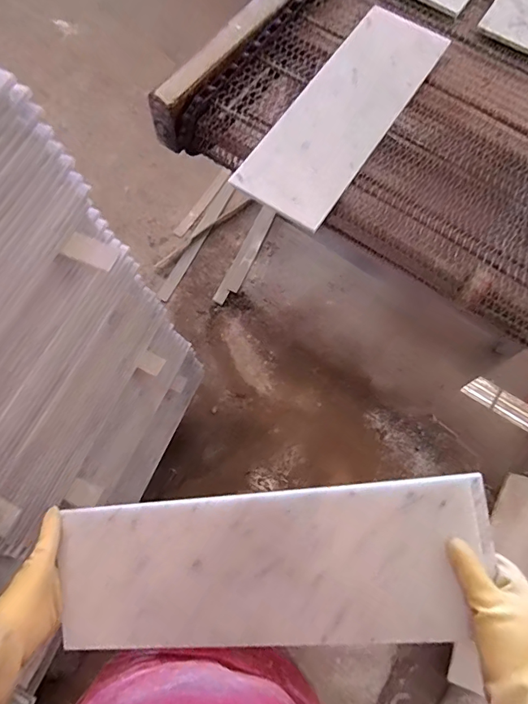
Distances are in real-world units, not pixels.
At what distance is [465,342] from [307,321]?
52.0 cm

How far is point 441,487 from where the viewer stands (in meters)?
0.442

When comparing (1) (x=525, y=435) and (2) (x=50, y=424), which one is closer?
(2) (x=50, y=424)

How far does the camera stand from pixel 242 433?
1.339 meters

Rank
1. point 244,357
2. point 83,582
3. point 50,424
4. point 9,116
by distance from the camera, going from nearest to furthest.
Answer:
point 9,116 → point 83,582 → point 50,424 → point 244,357

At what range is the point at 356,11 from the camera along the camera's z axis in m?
0.856

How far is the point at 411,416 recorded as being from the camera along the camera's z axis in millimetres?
1435

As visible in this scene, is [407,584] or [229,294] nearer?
[407,584]

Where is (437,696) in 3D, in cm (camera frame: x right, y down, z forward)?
(44.2, 88.1, 111.2)

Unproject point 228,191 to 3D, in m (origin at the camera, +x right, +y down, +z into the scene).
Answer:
(-0.136, -0.605, 1.663)

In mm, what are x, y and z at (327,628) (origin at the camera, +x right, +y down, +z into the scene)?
(66, 287, 452)

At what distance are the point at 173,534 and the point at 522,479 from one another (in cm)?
100.5

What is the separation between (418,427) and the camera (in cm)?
139.2

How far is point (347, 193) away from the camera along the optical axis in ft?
2.283

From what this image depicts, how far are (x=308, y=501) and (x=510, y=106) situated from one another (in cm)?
78.3

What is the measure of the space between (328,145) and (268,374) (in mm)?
791

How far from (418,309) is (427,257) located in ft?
2.671

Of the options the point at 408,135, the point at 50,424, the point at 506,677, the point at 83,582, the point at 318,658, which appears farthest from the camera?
the point at 318,658

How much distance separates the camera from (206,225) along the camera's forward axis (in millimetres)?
1627

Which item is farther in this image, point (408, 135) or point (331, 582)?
point (408, 135)

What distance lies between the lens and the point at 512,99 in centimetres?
79.4

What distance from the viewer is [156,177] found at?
1.698 meters

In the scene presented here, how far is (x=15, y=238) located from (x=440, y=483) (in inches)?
21.07
